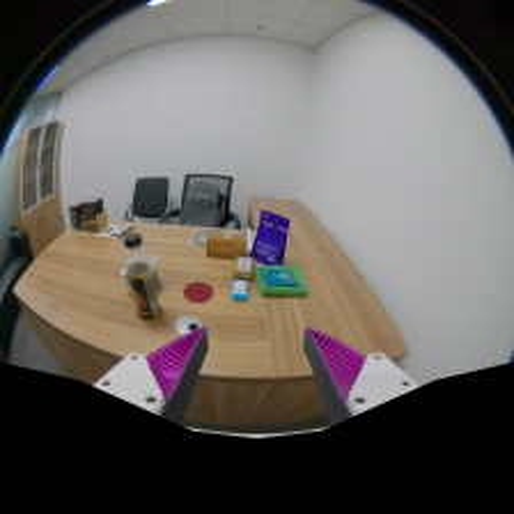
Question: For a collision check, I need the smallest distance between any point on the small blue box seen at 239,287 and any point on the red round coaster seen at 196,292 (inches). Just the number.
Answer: 2.3

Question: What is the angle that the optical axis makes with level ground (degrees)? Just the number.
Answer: 31

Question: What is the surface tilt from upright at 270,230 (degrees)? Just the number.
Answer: 10

